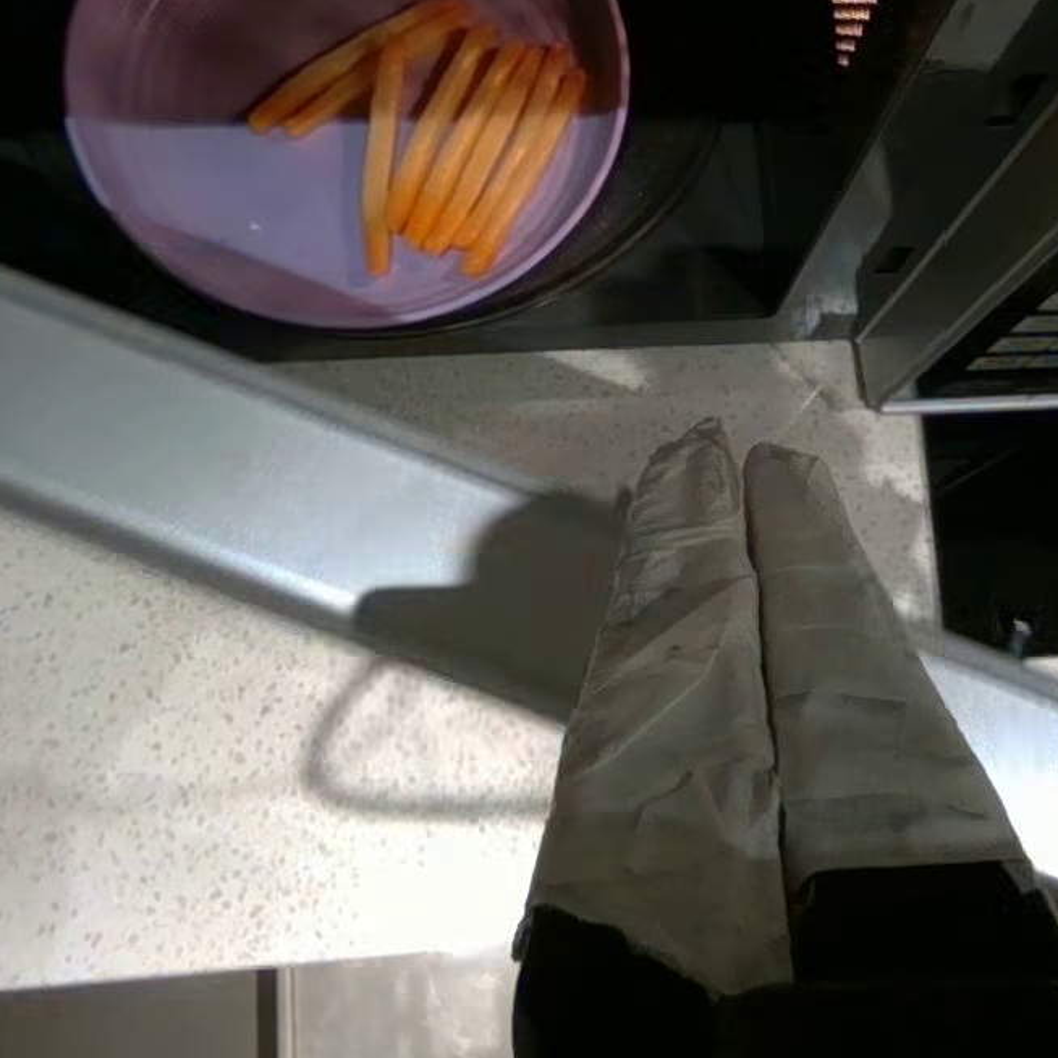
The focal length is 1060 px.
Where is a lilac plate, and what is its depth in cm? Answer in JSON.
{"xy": [235, 204], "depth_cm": 39.6}
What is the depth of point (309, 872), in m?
0.428
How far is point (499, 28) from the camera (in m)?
0.413
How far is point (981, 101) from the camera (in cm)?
26.3
